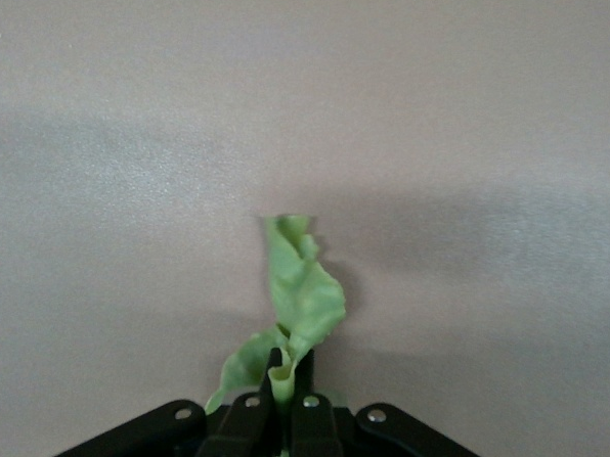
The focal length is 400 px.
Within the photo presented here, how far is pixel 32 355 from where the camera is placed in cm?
17.1

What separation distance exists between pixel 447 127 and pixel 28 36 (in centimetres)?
17.1

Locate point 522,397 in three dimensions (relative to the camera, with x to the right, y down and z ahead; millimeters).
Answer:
(91, 71, 161)

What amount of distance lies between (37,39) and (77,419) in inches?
6.28

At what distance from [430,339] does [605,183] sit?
0.308 ft

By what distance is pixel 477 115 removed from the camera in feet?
0.507

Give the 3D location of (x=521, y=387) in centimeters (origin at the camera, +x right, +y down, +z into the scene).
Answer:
(9.0, 6.7, 16.1)

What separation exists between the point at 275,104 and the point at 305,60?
0.068 feet

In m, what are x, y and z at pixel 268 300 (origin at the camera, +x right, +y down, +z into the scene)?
(-0.015, 0.030, 0.164)

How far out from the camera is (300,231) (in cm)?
15.7

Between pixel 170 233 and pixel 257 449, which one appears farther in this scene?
pixel 170 233

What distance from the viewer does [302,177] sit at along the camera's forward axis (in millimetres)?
160

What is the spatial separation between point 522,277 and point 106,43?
192 millimetres

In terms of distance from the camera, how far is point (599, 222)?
155 mm

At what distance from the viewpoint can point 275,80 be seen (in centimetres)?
15.8

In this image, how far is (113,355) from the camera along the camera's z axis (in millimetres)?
169

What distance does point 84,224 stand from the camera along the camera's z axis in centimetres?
16.6

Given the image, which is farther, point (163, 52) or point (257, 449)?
point (163, 52)

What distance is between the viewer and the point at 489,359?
16.1cm

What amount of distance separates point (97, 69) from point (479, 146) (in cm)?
15.6
